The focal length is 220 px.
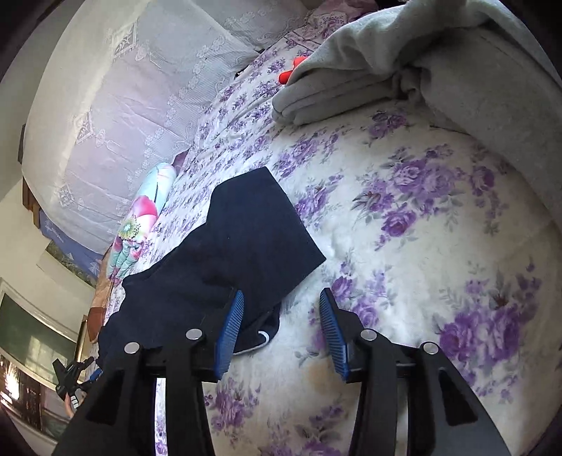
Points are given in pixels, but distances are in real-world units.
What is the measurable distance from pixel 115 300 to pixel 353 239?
2.870ft

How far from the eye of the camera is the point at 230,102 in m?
0.568

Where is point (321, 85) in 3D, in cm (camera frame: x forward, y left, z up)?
(18.9, -4.2, 16.7)

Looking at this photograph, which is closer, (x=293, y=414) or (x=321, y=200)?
(x=293, y=414)

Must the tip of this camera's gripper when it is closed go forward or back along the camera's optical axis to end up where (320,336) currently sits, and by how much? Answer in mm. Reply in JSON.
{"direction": "back", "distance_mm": 20}

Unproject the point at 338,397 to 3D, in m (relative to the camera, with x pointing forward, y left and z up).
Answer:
(0.080, -0.027, -0.076)

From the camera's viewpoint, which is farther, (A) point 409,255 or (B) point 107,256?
(B) point 107,256

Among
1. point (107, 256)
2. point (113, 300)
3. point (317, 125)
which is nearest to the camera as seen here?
point (317, 125)

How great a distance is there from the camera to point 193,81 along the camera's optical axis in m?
0.557

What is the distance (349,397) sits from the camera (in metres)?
0.076

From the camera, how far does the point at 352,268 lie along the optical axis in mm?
116

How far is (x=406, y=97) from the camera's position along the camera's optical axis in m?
0.162

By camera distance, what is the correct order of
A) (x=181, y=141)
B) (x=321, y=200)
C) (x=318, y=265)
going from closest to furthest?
(x=318, y=265), (x=321, y=200), (x=181, y=141)

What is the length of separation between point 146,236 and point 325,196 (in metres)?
0.644

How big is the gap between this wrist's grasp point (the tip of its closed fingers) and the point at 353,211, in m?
0.072

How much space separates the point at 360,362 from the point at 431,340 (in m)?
0.035

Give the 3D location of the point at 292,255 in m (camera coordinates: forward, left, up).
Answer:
(0.147, -0.007, -0.011)

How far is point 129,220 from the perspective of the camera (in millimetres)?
593

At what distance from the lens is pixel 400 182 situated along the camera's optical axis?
12.0cm

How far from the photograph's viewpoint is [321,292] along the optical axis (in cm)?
11.4

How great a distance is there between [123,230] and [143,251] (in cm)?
11.7

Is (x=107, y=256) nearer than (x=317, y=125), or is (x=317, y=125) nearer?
(x=317, y=125)

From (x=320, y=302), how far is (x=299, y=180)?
0.427ft

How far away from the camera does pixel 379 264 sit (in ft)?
0.342

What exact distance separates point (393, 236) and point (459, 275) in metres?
0.044

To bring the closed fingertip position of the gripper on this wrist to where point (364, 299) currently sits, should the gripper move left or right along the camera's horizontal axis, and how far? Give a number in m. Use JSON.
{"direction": "right", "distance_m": 0.040}

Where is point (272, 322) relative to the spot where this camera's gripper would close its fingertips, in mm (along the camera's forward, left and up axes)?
(5, 8, -18)
